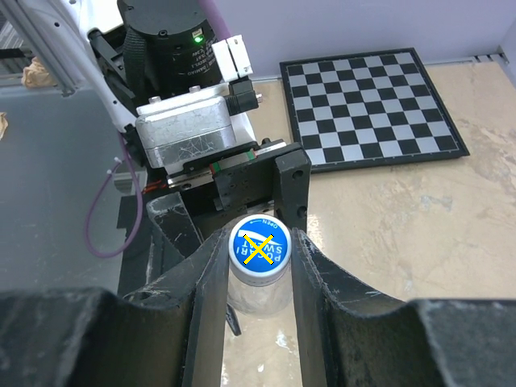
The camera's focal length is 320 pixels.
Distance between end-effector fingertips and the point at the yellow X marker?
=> 1.2cm from the fingertips.
